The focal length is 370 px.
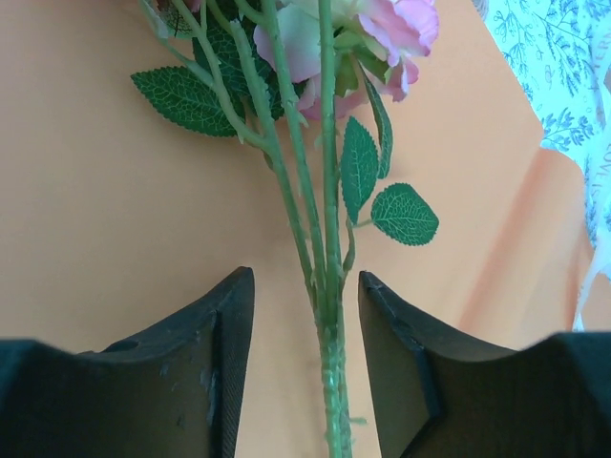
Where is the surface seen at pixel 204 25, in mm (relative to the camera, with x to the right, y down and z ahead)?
(-32, -67, 121)

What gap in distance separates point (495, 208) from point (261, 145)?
0.630 feet

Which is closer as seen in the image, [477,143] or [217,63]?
[217,63]

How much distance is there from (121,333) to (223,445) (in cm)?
5.6

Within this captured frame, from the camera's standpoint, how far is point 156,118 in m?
0.133

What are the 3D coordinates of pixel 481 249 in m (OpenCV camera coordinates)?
(0.118, 0.013, 0.245)

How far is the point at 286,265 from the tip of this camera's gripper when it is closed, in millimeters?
16

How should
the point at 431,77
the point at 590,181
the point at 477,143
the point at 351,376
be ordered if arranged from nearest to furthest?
the point at 351,376 → the point at 431,77 → the point at 477,143 → the point at 590,181

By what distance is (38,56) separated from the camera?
0.115m

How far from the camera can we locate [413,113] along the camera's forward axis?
8.19 inches

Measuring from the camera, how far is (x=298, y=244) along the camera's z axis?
0.472ft

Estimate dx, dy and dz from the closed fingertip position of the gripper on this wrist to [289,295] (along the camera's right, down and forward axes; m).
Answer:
(-0.007, 0.010, 0.015)

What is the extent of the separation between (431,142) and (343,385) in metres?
0.145

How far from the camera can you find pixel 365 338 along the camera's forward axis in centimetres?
12.9

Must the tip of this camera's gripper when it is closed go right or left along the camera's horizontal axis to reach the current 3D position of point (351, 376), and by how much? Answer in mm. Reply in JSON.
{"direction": "right", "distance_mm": 24}

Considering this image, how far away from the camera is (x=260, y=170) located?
15.5cm

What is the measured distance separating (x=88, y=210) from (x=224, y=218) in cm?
4.8

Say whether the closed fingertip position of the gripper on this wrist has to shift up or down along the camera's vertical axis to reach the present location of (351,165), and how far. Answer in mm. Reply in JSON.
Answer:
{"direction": "up", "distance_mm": 42}

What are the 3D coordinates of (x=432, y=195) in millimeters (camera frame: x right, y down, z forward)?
(77, -20, 218)

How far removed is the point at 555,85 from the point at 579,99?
45mm

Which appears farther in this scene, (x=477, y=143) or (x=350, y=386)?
(x=477, y=143)

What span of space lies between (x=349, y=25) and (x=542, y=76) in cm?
24.4

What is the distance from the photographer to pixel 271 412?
0.525ft

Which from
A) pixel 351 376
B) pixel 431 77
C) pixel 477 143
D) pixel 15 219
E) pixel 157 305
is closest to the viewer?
pixel 15 219

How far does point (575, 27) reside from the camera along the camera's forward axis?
12.62 inches

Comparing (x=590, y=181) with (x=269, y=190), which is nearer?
(x=269, y=190)

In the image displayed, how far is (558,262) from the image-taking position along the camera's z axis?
306mm
